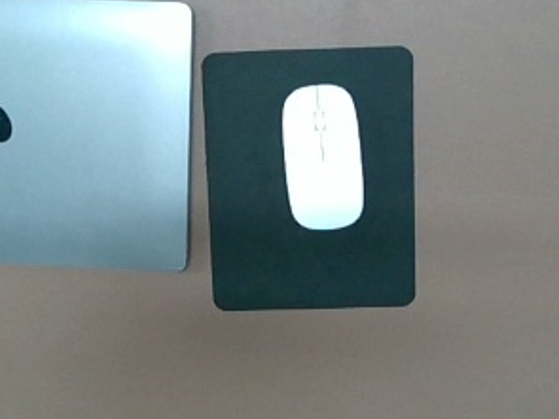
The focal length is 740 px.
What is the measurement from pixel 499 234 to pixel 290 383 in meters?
0.21

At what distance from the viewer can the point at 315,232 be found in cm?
58.8

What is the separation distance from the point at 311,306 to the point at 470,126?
19.1 cm

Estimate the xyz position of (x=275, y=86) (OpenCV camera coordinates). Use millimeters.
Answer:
(-3, -96, 565)

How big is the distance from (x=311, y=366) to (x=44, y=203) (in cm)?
25.3

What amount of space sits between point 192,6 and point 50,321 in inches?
11.07

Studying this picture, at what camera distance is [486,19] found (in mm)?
553

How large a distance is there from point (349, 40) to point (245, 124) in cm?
10.3

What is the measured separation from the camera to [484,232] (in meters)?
0.59

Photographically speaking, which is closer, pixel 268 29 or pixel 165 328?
pixel 268 29

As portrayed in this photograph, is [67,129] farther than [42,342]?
No

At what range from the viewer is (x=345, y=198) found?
0.58 metres

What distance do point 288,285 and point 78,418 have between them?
0.696 feet

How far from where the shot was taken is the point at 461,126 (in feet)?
1.87

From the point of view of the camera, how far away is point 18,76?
559 millimetres

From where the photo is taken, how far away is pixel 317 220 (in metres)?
0.59

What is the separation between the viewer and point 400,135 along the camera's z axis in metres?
0.57

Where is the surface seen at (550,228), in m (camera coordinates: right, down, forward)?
(0.215, 0.015, 0.585)

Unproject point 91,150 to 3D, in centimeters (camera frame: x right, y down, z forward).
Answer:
(-14.6, -4.6, 57.0)

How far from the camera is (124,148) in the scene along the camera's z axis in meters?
0.57
